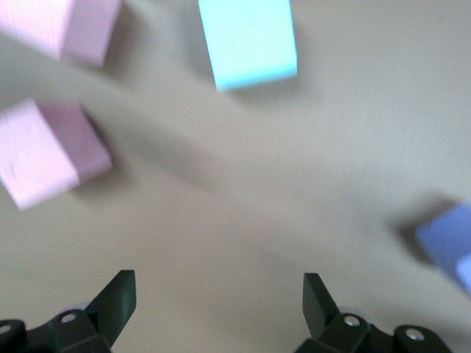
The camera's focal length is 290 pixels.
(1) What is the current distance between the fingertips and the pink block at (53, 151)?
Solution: 0.166 m
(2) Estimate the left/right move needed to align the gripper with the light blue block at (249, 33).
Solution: 0.018 m to the right
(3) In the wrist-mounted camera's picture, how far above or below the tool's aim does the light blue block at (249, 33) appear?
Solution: 0.157 m up
